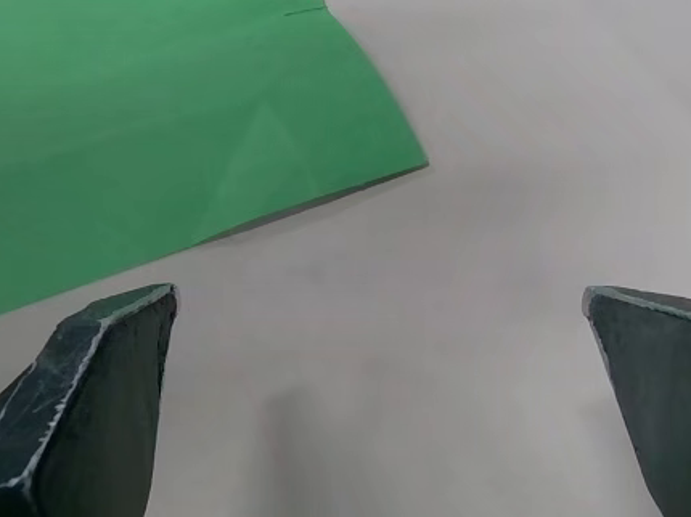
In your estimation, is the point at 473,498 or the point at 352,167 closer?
the point at 473,498

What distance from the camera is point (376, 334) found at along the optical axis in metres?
0.137

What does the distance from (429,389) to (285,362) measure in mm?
30

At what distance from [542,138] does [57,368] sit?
138 mm

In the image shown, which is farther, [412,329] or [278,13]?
[278,13]

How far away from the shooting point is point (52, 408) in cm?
6.3

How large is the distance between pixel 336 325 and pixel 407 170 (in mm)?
47

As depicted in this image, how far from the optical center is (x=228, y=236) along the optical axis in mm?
149

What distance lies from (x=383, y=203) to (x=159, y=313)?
72 mm

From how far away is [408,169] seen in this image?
16.1cm

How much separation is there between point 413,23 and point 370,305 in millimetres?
96

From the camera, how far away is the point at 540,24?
0.192 meters

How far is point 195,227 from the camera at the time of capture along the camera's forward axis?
5.94 inches

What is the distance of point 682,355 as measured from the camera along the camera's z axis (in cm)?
7.8

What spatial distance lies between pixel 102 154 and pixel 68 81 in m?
0.031

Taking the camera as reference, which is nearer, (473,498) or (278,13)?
(473,498)

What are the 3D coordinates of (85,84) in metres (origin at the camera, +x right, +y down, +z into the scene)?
(-0.073, -0.049, 0.174)

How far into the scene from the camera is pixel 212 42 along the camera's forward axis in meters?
0.182

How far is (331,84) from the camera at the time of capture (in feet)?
0.574

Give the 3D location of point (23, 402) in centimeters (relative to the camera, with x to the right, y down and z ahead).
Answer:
(-3.3, 1.5, 6.4)

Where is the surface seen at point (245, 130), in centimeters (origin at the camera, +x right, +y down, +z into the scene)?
(-2.7, -3.4, 16.6)
